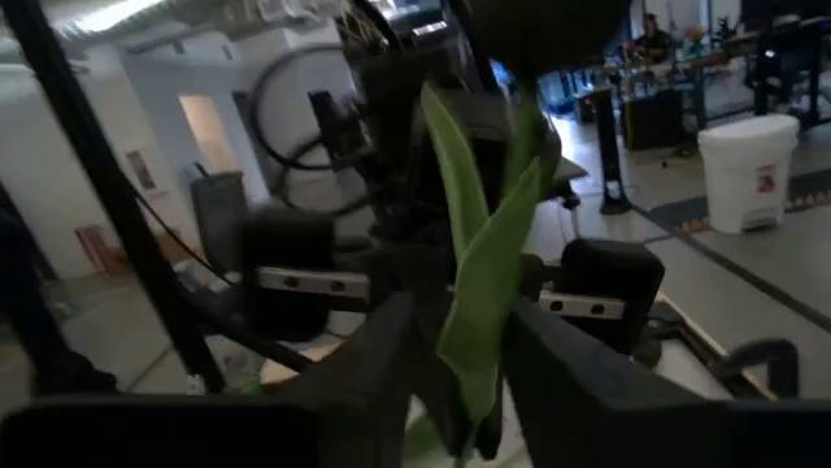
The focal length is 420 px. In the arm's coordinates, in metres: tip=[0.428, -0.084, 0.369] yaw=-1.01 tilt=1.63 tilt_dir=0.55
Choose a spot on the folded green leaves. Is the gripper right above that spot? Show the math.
Folded green leaves: at (479, 324)
Spot straight below the gripper: (479, 387)
Error right in the image ≈ 0.004 m
Error up in the image ≈ -0.009 m (as if seen from straight overhead; perspective puts the point's pixel above the landing spot)
Image right, in the arm's axes = (cos(yaw), sin(yaw)) = (cos(-1.01), sin(-1.01)) = (0.532, -0.847)
Image up, in the arm's axes = (-sin(yaw), cos(yaw)) = (0.847, 0.532)
Move = error right × image right + error up × image up = 0.004 × (0.532, -0.847) + (-0.009) × (0.847, 0.532) = (-0.005, -0.008) m
Goal = tip + move = (0.428, -0.084) + (-0.005, -0.008) = (0.423, -0.092) m
Length of the move = √((-0.005)² + (-0.008)²) = 0.009 m
Lined up (within 0.02 m)? 0.009 < 0.02, so yes
